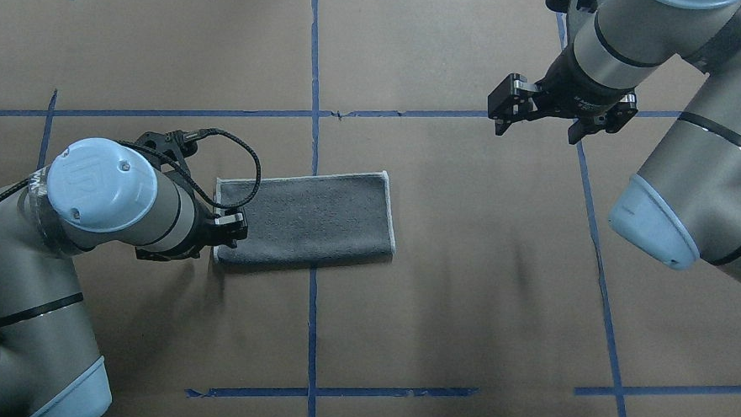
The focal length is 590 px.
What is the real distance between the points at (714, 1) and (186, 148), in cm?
50.0
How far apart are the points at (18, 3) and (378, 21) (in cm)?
59.5
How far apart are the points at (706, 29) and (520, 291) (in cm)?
44.5
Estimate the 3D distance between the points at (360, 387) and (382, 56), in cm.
49.7
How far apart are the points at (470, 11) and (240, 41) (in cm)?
38.0
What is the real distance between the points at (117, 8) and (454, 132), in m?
0.58
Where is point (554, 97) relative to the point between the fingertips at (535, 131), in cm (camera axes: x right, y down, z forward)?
-2.2, -2.5, -11.8
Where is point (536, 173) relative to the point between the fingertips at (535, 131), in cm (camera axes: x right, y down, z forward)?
5.2, 4.8, 14.3
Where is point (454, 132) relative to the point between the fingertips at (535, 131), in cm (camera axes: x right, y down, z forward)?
-6.3, -1.4, 16.8
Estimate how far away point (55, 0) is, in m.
0.97
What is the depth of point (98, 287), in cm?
79.8
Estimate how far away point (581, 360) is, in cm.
77.2
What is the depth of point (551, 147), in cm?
88.5
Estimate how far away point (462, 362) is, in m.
0.77
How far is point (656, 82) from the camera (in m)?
0.93
